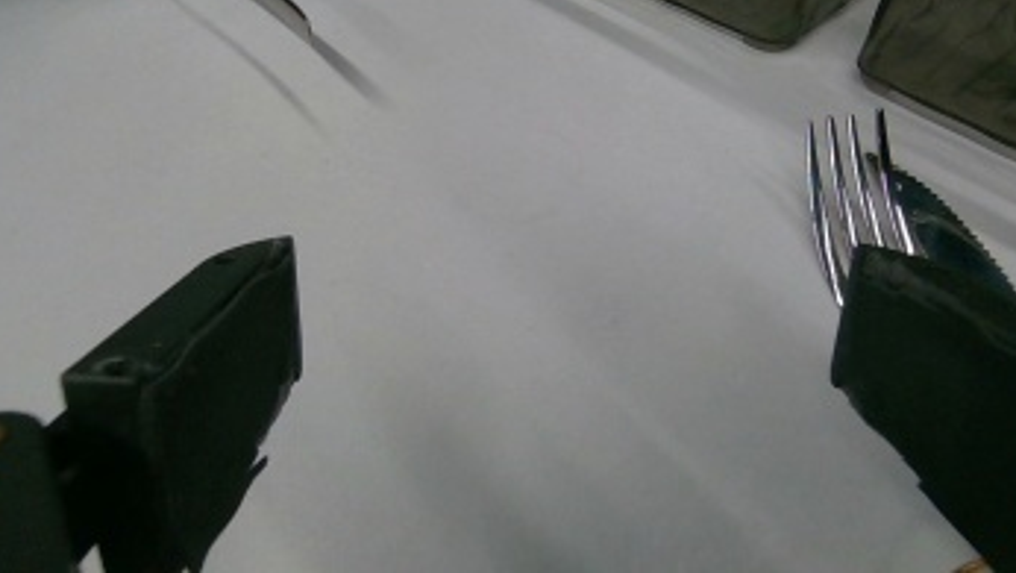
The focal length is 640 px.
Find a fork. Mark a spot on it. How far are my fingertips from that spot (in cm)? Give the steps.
Where the fingertips would meet: at (552, 257), depth ≈ 11.2 cm
Fork: at (858, 227), depth ≈ 16.2 cm
Forward = object depth - fingertip depth = 16.2 - 11.2 = 5.0 cm
Right of the fingertips ≈ 8.2 cm
Down from the fingertips ≈ -0.5 cm
Straight-line distance = √(forward² + right² + down²) = √(5.0² + 8.2² + (-0.5)²) = 9.6 cm
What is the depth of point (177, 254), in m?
0.18
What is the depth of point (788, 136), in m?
0.19
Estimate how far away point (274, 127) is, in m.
0.21
